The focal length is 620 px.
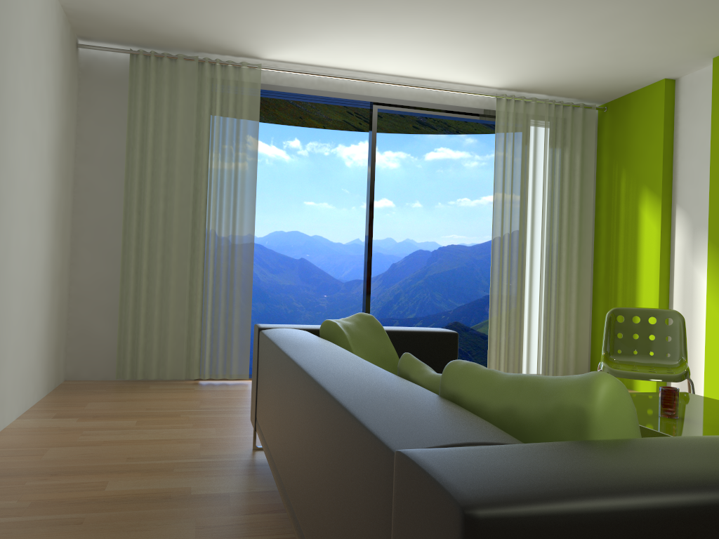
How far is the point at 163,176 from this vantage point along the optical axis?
16.1 feet

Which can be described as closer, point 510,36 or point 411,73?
point 510,36

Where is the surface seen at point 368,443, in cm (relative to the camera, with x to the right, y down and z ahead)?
(1, 29, 104)

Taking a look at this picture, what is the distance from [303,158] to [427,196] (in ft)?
8.00

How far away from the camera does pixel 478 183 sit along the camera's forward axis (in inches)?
457

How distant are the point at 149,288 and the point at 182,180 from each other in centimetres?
89

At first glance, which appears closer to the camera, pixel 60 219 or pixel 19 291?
pixel 19 291

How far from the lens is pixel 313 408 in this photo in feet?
4.94

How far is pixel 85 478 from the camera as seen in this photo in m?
2.57

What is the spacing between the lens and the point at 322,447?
139 centimetres

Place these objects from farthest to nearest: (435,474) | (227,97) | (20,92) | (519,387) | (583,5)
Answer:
(227,97), (583,5), (20,92), (519,387), (435,474)

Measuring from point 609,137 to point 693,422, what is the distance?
3.99 metres

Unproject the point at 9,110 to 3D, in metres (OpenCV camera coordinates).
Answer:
(-1.79, -0.81, 3.19)

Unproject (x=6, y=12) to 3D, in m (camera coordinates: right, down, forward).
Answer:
(-1.74, -1.27, 3.08)

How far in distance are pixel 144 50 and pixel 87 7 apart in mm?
695

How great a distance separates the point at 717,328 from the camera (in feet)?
14.9

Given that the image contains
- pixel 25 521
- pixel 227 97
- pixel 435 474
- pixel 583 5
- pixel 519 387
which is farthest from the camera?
pixel 227 97

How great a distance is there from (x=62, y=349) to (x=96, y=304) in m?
0.43

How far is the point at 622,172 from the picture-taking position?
5646 mm

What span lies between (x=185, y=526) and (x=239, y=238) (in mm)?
3136

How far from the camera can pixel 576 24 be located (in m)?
4.19

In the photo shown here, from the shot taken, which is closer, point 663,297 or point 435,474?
point 435,474

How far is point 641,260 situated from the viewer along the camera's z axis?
5.36 meters
